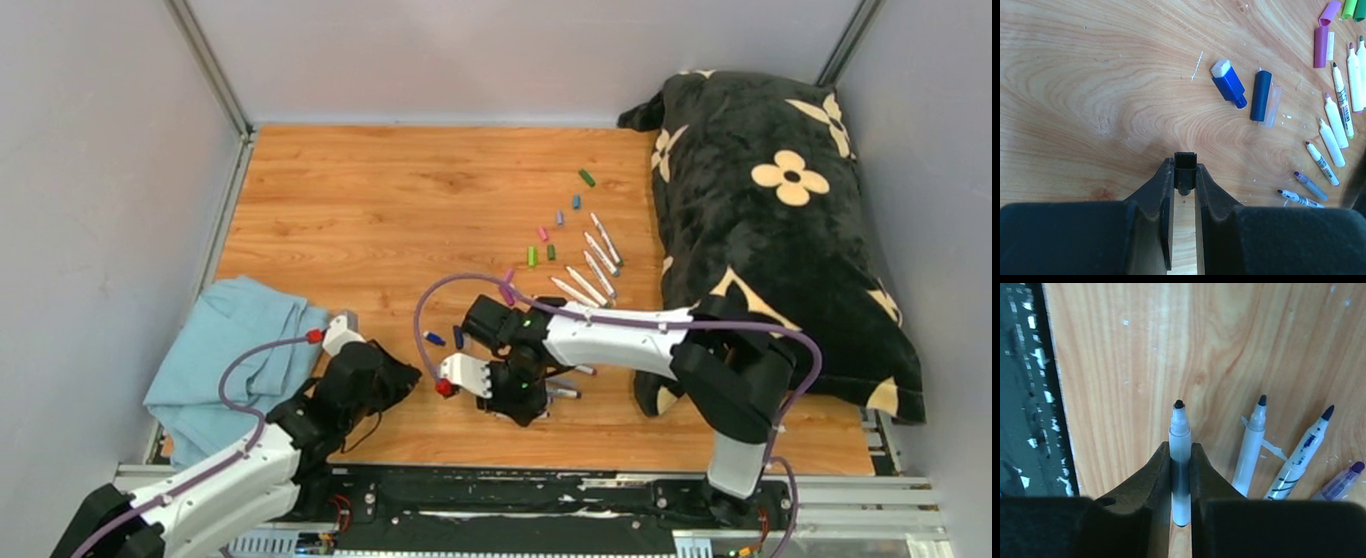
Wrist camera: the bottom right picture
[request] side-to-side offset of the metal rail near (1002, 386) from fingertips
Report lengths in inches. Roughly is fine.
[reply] left: 4 inches
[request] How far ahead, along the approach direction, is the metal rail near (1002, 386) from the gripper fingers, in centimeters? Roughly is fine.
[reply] 3 centimeters
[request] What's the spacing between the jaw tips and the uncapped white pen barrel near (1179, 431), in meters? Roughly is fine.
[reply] 0.03 meters
